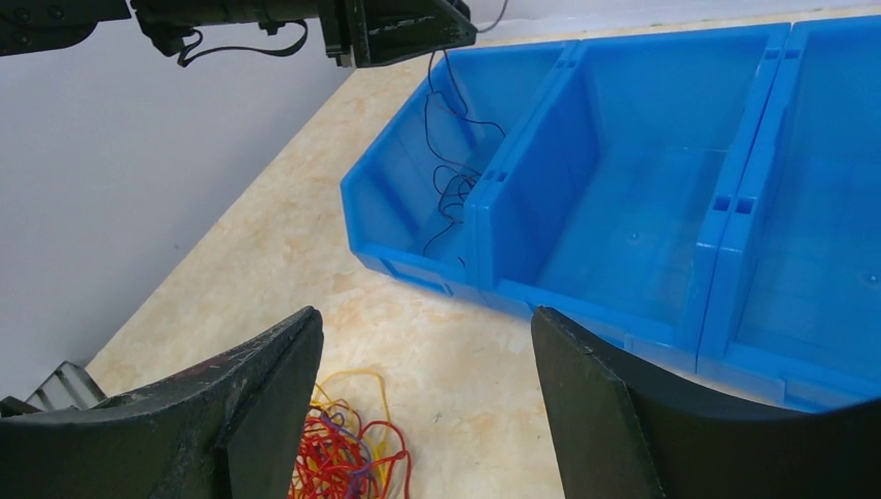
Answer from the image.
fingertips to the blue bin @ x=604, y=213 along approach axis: 8.3 inches
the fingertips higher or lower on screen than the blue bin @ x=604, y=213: lower
